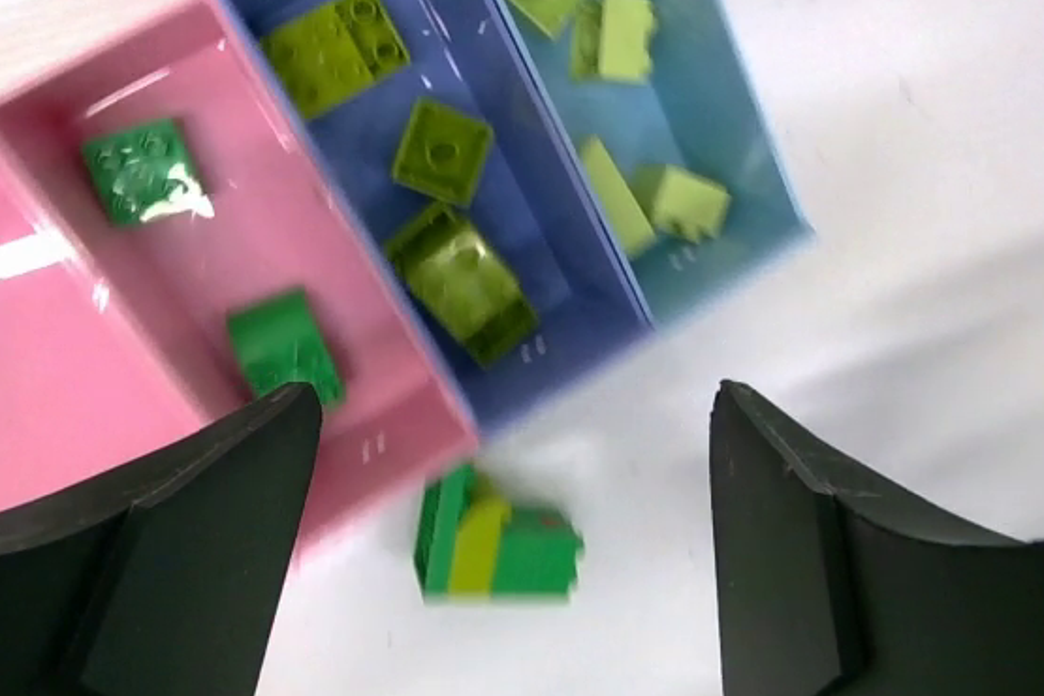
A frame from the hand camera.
A lid slides in horizontally and hides the lime studded brick at (437, 253) only after hiding the dark green lego at (279, 343). From which side of the image does it enter: left or right?
Answer:
left
Taking x to grow rightward, would the offset dx = x_object - x_centre for the dark green lego at (279, 343) be negative or positive?
Answer:
negative
